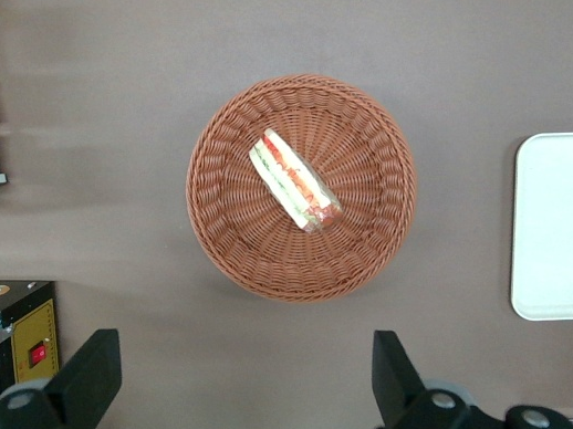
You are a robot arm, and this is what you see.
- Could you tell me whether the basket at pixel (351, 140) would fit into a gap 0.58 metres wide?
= Yes.
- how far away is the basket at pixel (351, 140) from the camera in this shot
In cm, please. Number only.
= 57.8
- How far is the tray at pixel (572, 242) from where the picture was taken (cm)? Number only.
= 60.2
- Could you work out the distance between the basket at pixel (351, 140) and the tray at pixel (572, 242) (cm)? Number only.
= 34.7
